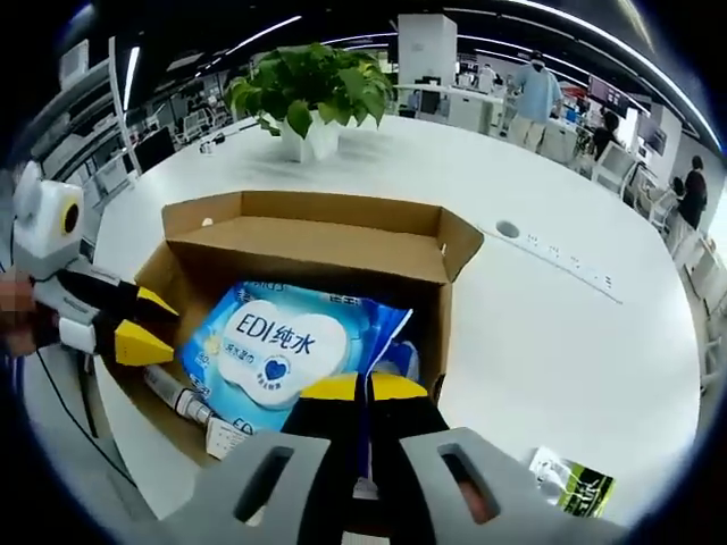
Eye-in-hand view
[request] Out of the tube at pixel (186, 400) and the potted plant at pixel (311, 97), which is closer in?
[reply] the tube
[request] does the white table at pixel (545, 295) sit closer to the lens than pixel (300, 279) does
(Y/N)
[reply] N
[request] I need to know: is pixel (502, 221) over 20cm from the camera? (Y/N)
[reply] Y
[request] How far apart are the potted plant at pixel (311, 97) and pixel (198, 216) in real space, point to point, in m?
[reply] 0.312m
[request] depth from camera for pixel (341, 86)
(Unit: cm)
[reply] 37.1cm
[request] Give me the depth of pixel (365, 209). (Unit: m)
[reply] 0.297m
